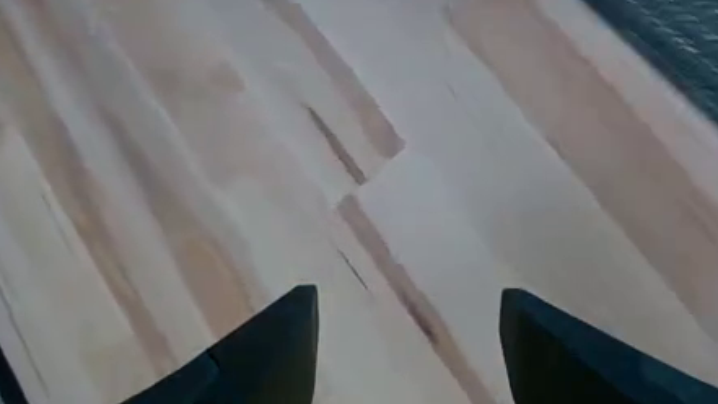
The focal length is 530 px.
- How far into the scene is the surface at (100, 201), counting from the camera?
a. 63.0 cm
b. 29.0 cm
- b. 29.0 cm
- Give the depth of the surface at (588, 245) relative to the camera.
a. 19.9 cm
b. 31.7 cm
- a. 19.9 cm
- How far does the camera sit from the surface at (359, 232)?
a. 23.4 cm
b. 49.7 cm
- a. 23.4 cm
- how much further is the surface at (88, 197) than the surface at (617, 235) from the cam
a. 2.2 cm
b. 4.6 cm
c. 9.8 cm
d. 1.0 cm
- c. 9.8 cm
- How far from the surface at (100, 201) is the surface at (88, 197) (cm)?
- 0.9 cm.
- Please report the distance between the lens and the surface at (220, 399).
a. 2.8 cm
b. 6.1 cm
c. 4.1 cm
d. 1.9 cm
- b. 6.1 cm
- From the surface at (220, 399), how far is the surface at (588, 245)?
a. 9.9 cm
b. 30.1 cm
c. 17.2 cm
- c. 17.2 cm
